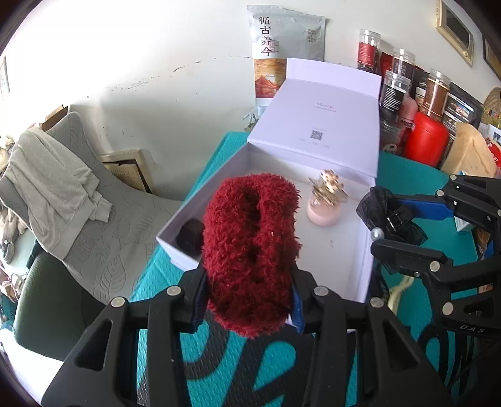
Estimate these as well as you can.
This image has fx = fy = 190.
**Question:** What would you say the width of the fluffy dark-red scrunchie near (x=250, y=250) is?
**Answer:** 5.3 centimetres

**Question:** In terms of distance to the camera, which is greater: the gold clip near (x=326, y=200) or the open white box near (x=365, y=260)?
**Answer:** the gold clip

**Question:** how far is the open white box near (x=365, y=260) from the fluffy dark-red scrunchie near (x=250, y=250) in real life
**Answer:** 16.5 centimetres

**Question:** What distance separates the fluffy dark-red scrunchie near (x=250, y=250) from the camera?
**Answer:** 9.5 centimetres

